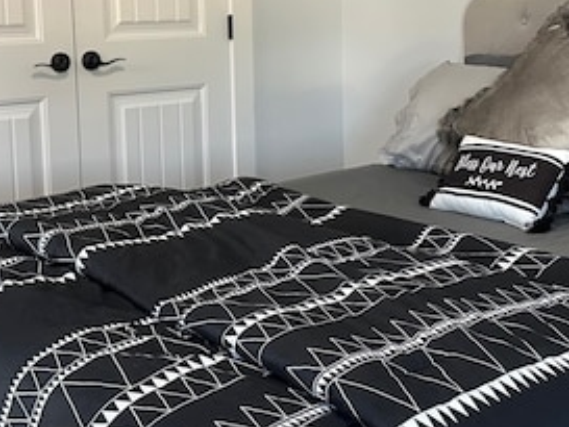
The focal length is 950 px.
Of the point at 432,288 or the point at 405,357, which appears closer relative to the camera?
the point at 405,357

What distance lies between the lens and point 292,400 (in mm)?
1232

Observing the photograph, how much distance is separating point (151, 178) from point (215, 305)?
2.02 meters

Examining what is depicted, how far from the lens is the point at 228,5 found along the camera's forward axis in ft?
11.7

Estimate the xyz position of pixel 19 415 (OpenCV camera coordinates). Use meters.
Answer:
(-0.37, 0.28, 1.40)

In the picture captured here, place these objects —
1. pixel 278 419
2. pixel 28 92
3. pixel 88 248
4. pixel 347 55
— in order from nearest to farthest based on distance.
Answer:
1. pixel 278 419
2. pixel 88 248
3. pixel 28 92
4. pixel 347 55

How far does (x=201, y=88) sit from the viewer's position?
3554 mm

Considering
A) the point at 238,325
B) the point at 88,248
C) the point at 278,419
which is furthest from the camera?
the point at 88,248

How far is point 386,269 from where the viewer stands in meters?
1.69

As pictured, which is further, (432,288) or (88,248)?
(88,248)

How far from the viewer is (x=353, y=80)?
393 cm

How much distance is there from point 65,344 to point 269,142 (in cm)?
242

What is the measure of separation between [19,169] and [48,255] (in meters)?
1.37

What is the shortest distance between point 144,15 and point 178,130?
0.44 m

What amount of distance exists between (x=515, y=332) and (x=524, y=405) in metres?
0.18

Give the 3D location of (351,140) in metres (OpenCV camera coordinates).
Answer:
(0.28, -0.31, 3.99)

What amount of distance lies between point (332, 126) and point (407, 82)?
443mm

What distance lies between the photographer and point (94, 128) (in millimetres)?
3309

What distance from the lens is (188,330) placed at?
1.49 metres

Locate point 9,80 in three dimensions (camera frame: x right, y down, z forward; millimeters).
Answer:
(-890, -435, 3098)

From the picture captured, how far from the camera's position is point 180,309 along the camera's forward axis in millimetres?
1565

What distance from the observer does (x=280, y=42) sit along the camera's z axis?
12.3 feet

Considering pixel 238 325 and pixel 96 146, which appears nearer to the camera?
pixel 238 325
